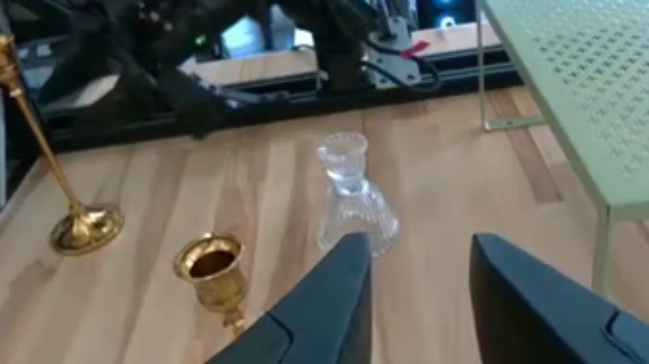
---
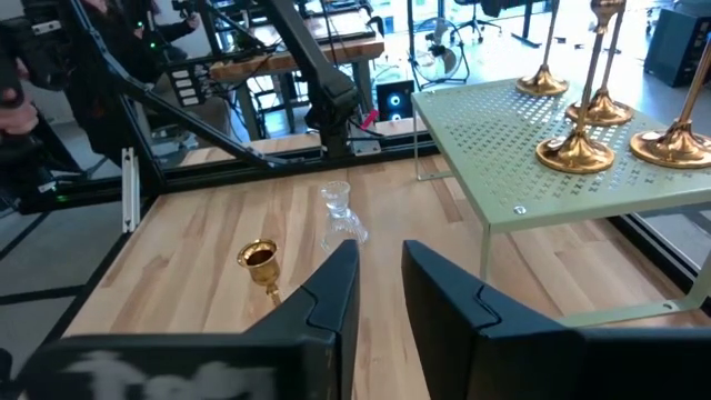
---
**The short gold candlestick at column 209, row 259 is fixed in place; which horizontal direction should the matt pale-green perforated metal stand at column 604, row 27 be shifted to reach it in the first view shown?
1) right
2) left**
2) left

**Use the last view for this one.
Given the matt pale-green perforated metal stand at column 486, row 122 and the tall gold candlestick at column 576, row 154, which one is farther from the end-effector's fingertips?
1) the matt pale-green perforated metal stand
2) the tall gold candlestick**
1) the matt pale-green perforated metal stand

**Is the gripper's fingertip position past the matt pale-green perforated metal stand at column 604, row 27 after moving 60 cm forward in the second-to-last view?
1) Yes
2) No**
1) Yes

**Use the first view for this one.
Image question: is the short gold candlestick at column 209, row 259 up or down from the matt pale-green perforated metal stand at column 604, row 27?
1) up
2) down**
2) down

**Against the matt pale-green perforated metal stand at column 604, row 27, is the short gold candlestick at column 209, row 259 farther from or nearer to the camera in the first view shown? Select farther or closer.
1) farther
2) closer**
2) closer

